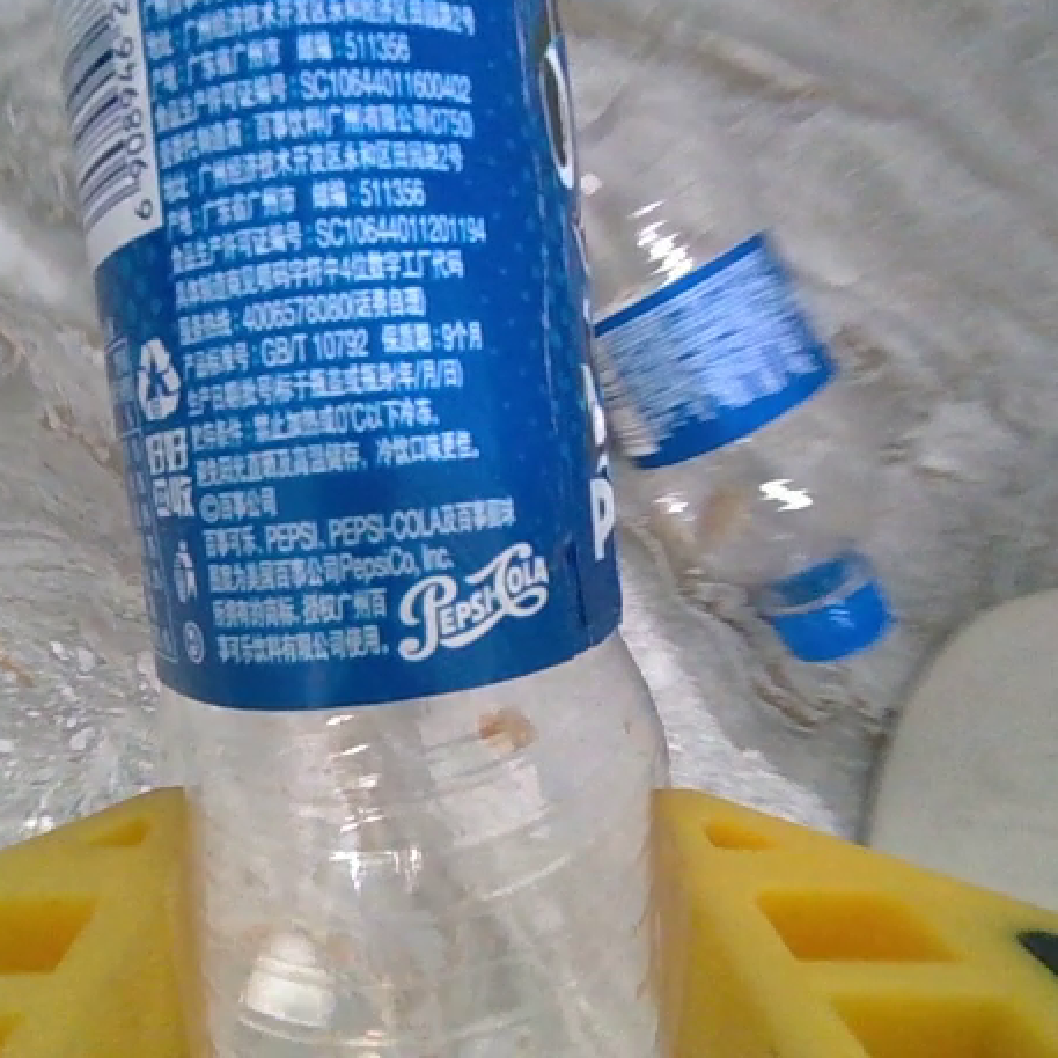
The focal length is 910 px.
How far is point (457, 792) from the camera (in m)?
0.076
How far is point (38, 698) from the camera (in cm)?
19.4
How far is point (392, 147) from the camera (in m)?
0.071
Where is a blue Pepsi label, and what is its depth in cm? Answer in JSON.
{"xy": [325, 149], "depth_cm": 7.1}
